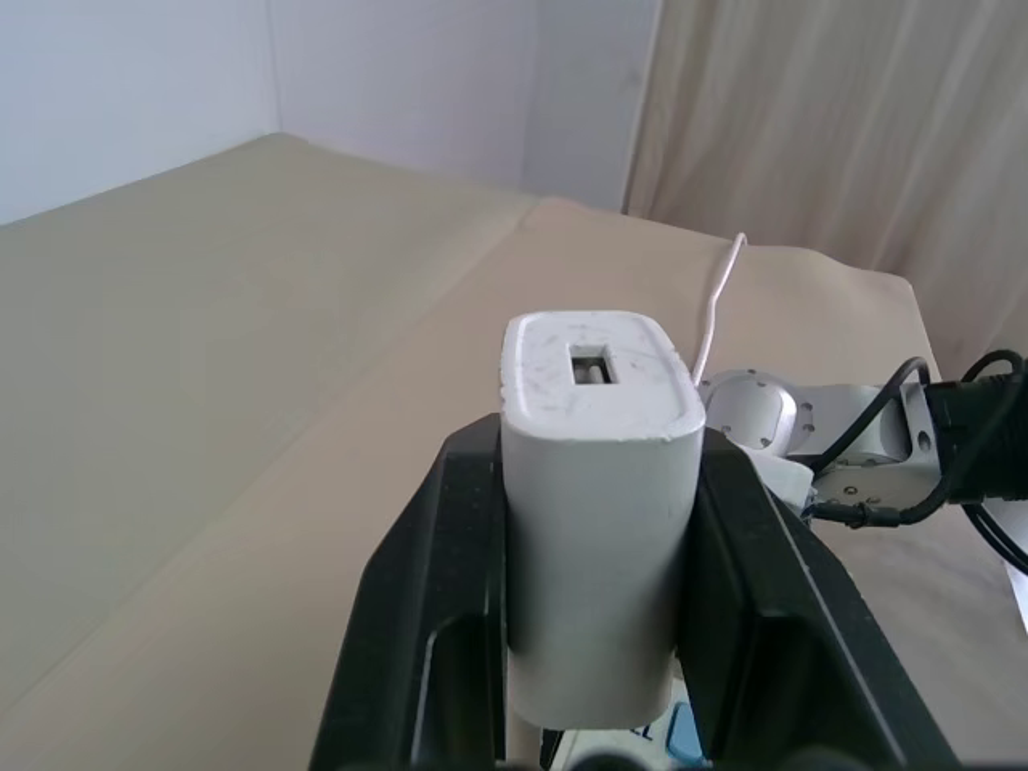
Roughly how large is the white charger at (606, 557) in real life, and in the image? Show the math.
Physical size: about 5.5 cm
Endpoints: (600, 311), (611, 729)
Size in pixels = sqrt((611 - 600)^2 + (729 - 311)^2) = 418 px
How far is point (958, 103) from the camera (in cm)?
126.2
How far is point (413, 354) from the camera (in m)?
0.489
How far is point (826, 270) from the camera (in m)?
0.678
